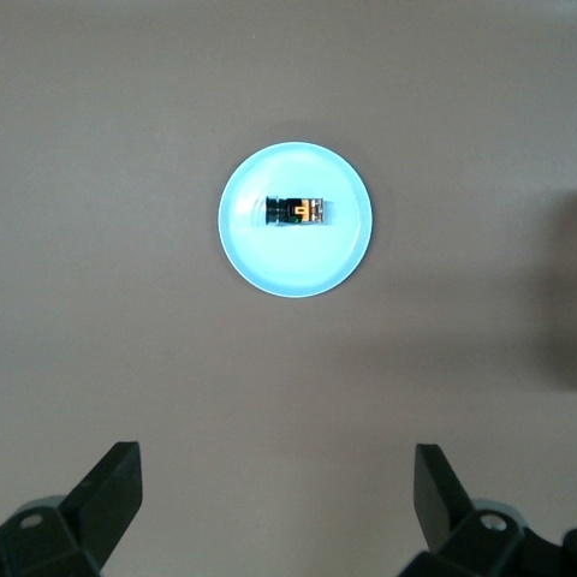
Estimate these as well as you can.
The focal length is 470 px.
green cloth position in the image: Green cloth not found.
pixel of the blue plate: x=249, y=253
